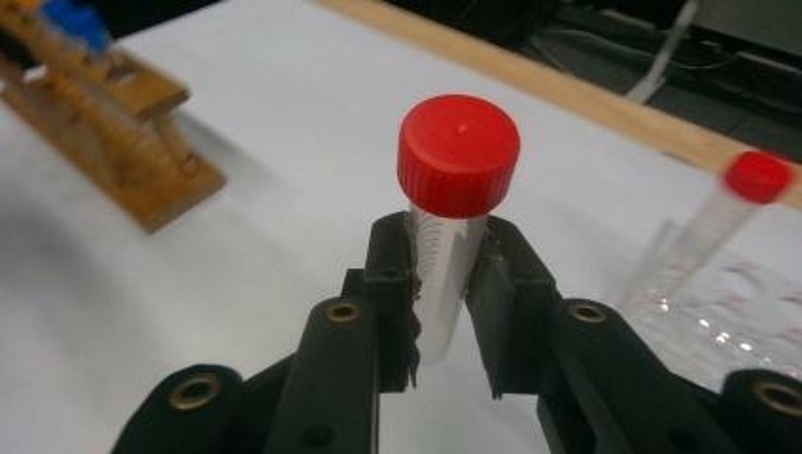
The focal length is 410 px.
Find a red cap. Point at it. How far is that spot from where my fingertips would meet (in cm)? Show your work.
Where the fingertips would meet: pixel (432, 258), depth ≈ 11.2 cm
Red cap: pixel (458, 140), depth ≈ 6.5 cm
Forward = object depth − fingertip depth = 6.5 − 11.2 = -4.7 cm
Right of the fingertips ≈ 0.0 cm
Down from the fingertips ≈ -2.2 cm
Distance = √(forward² + right² + down²) = √((-4.7)² + 0.0² + (-2.2)²) = 5.2 cm
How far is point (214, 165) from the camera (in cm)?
33.5
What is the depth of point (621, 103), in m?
0.44
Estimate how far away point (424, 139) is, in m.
0.07
